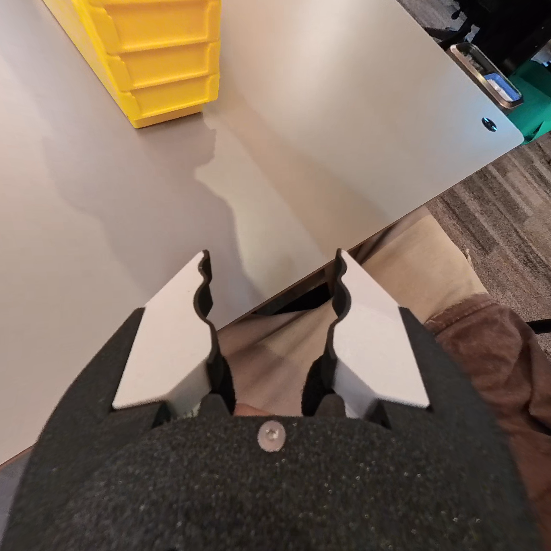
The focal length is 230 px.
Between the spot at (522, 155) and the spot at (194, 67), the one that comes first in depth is the spot at (194, 67).
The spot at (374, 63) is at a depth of 409 mm.
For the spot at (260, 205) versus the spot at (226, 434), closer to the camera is the spot at (226, 434).
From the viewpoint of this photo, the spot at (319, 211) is 271 mm away.
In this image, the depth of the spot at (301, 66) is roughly 354 mm.
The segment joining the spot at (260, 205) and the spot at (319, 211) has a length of 70 mm.
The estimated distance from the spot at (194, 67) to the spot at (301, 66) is 222 mm.
